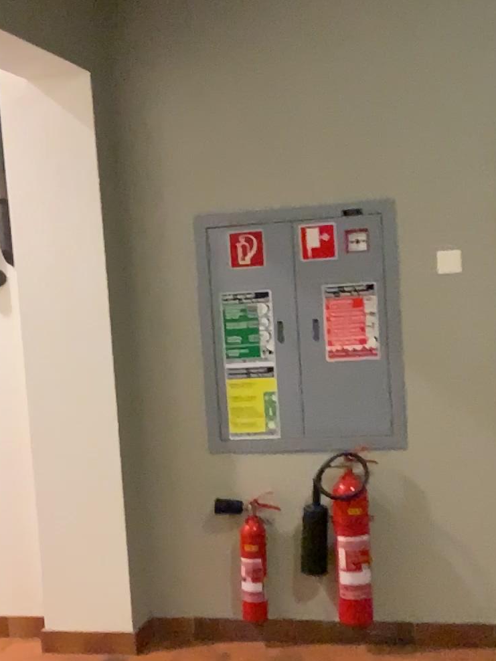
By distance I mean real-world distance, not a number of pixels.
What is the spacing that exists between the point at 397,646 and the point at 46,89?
252 centimetres

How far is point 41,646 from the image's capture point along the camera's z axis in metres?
4.32

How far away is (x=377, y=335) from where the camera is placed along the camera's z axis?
13.4 feet

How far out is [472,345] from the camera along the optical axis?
4.01 meters

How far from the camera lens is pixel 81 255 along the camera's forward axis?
4192mm

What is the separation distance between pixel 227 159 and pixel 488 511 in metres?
1.69

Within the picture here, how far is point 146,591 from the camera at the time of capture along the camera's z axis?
4.37 metres

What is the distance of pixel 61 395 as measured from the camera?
425 cm

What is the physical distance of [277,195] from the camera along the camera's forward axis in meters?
4.18

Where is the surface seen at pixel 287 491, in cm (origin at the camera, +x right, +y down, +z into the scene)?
(16, 64, 422)

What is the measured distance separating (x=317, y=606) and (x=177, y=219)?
1.64m

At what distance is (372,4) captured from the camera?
13.2 feet

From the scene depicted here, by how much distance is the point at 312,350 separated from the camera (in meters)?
4.17

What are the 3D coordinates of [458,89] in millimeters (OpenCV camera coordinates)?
(771, -881, 3979)

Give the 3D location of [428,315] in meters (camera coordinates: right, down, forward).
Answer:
(0.68, -0.06, 4.05)
